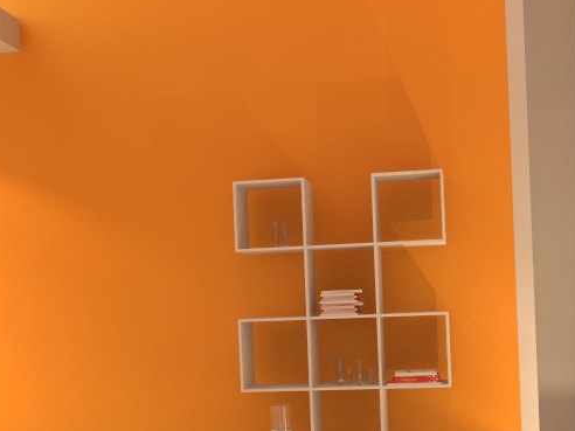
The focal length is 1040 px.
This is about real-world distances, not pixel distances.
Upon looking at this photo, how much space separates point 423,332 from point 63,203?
2369 mm

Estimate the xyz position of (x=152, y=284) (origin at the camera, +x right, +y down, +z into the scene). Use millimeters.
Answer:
(-833, 426, 6373)

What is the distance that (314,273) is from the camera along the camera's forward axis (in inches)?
242

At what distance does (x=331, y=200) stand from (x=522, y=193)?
1.12 meters

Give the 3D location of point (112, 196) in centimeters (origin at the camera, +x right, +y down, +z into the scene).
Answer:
(-109, -11, 646)

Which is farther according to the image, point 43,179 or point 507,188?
point 43,179

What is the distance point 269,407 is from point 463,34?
2.48 meters

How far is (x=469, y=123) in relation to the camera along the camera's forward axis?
20.1ft

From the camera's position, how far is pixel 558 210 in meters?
6.51

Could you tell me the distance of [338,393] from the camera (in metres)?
6.14

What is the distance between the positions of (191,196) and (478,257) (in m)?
1.77

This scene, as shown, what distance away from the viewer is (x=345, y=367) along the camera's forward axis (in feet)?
20.2

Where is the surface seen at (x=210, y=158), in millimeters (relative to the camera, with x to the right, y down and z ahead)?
(-468, -346, 6371)

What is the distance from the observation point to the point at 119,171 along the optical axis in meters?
6.46

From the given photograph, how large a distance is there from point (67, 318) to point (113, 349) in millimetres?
363

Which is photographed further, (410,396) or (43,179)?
(43,179)

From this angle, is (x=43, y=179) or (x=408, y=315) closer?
(x=408, y=315)

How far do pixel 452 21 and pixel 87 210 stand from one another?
2.49 meters

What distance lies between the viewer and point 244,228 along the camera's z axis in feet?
20.1

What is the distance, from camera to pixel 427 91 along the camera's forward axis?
619cm

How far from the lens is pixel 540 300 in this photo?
648 centimetres
